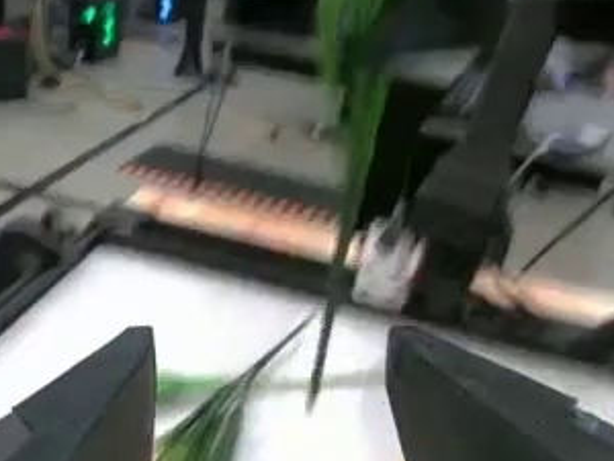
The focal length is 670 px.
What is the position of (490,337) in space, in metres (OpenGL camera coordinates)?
(0.176, -0.105, -0.679)

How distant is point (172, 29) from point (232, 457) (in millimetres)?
5289

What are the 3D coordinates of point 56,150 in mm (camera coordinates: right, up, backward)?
(-1290, 413, -3280)

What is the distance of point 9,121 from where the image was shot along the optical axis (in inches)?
139.22

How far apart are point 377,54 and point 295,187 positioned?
314.1cm

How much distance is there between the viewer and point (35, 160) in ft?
10.25

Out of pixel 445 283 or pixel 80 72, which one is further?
pixel 80 72

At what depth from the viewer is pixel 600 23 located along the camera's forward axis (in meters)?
0.28

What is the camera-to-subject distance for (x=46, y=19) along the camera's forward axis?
4.29m

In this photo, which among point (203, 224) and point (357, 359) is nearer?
point (357, 359)

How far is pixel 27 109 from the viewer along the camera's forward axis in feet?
12.49

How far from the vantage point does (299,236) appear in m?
0.81

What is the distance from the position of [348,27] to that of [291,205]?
290.9 centimetres

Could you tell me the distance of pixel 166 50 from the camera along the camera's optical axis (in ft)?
17.97

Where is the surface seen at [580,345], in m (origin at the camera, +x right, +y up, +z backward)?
(0.257, -0.110, -0.671)

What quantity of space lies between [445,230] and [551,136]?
0.63 meters

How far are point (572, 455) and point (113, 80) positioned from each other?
495.9 centimetres

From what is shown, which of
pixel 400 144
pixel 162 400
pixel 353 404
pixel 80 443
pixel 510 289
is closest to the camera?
pixel 80 443

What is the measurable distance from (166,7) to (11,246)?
500.8 cm

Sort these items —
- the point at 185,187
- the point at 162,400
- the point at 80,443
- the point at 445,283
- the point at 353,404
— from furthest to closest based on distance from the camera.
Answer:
the point at 185,187 > the point at 445,283 > the point at 353,404 > the point at 162,400 > the point at 80,443

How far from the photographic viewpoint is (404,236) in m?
0.80

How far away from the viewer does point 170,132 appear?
384.7cm

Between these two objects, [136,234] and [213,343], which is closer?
[213,343]
